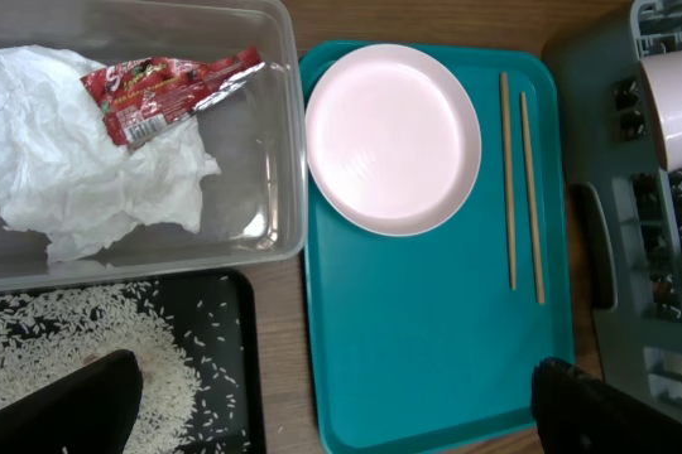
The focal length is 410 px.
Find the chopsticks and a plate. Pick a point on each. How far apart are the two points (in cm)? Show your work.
Chopsticks: at (508, 177), depth ≈ 45.9 cm
Plate: at (393, 139), depth ≈ 41.9 cm
Gap across the image ≈ 13.9 cm
Depth gap = 45.9 - 41.9 = 4.0 cm
Total distance = √(gap across the image² + depth gap²) = √(13.9² + 4.0²) = 14.5 cm
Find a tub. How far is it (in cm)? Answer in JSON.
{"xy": [274, 150], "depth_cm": 38.2}
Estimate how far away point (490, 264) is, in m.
0.455
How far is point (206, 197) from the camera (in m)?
0.363
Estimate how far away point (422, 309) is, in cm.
43.0
